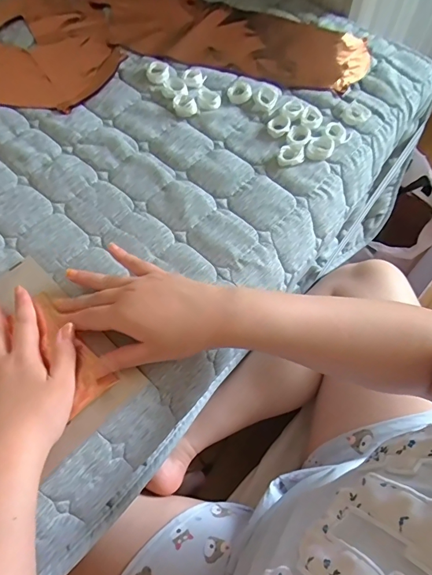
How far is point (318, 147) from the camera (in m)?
0.48
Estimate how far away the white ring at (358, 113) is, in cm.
50.7
